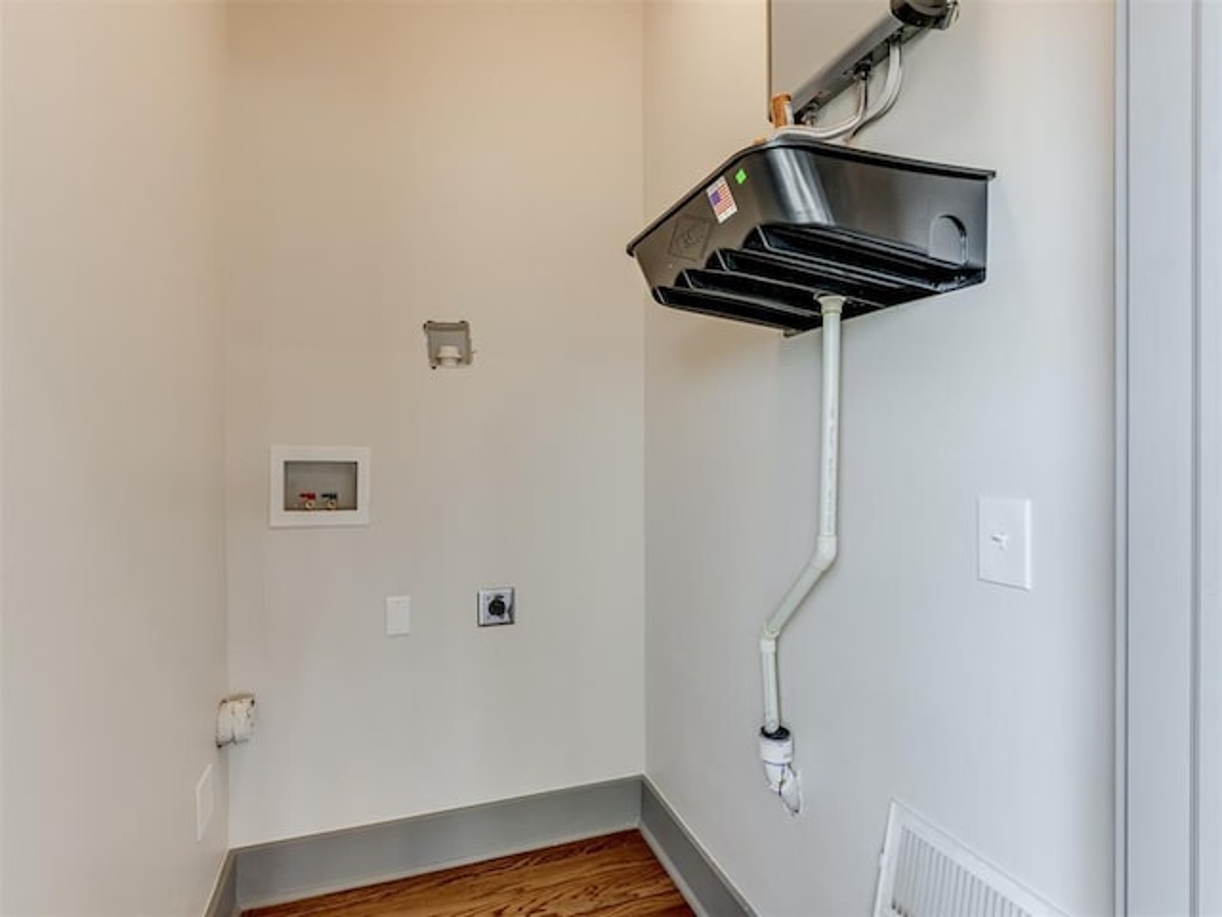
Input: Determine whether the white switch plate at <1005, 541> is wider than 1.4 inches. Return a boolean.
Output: true
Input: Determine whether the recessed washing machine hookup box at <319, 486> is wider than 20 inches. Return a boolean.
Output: false
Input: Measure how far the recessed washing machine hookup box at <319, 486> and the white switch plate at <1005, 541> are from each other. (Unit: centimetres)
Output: The distance is about 142.9 centimetres.
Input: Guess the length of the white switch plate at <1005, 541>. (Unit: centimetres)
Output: It's about 11.2 centimetres long.
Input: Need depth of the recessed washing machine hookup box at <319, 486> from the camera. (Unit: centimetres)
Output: Its depth is about 175.6 centimetres.
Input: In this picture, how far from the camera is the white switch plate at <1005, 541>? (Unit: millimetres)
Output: That's 950 millimetres.
